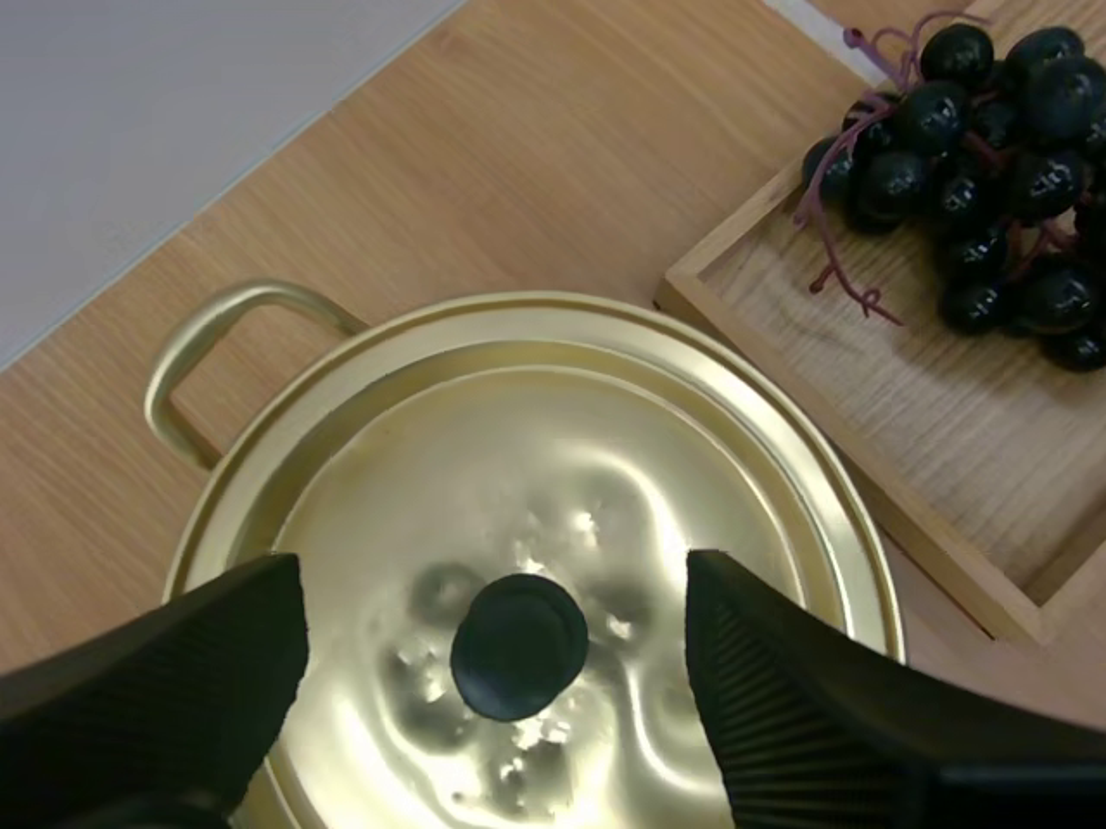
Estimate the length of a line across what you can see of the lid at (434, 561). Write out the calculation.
True size ≈ 16.3 cm
Endpoints: (178, 561), (883, 561)
Size in pixels = 883 - 178 = 705 px
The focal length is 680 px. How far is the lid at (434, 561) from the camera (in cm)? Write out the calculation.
Distance = focal length × true size / size in pixels = 680 × 16.3 / 705 = 15.7 cm
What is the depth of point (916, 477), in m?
0.220
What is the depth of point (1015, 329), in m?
0.215
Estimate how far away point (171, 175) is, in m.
0.260
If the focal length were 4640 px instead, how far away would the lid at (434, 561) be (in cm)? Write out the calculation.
Distance = focal length × true size / size in pixels = 4640 × 16.3 / 705 = 107.3 cm
